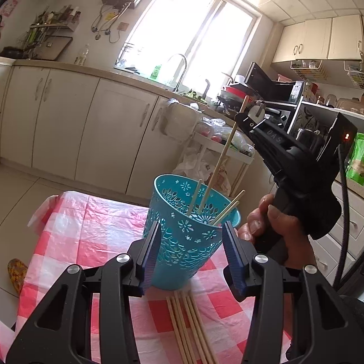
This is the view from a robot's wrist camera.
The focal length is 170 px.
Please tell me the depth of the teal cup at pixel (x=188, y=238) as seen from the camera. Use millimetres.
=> 192 millimetres
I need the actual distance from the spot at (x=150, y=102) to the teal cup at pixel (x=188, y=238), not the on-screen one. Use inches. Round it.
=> 36 inches
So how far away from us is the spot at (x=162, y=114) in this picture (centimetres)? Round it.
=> 94 centimetres
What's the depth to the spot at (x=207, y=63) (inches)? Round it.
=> 56 inches
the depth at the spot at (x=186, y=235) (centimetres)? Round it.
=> 19 centimetres
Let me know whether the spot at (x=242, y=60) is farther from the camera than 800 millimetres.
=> Yes
